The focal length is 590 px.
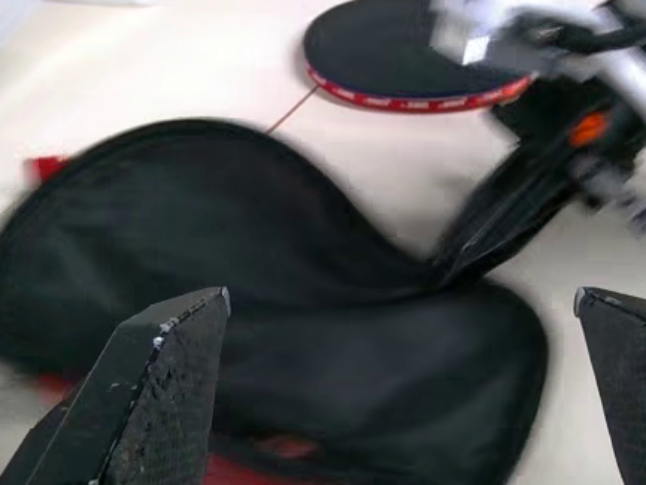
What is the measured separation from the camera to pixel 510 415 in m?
0.227

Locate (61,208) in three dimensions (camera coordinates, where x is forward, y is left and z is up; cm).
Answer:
(31.1, 13.5, 1.8)

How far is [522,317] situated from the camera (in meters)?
0.250

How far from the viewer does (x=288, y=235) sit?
0.960ft

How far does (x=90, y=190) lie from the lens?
31.9cm

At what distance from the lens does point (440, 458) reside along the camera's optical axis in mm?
218

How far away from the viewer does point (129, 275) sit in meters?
0.282

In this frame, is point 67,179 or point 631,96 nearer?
point 631,96

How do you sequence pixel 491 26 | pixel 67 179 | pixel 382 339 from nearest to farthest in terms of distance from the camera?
pixel 491 26, pixel 382 339, pixel 67 179

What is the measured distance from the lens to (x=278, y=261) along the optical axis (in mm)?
282

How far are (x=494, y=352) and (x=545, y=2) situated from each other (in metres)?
0.137

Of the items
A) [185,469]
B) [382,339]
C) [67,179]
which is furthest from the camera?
[67,179]

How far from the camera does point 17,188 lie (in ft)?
1.092

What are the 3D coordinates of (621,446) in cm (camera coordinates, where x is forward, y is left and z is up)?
(8.5, -4.5, -3.1)

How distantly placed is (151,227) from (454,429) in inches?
6.97

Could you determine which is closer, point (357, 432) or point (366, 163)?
point (357, 432)

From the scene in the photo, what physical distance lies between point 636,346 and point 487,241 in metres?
0.178

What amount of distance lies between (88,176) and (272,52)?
17.4cm

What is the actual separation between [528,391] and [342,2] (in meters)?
0.371

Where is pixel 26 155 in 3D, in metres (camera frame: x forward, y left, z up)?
(0.354, 0.175, 0.051)

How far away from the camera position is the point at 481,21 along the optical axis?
194 millimetres

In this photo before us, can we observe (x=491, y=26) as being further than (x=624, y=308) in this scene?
Yes

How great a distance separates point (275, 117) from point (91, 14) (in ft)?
0.687
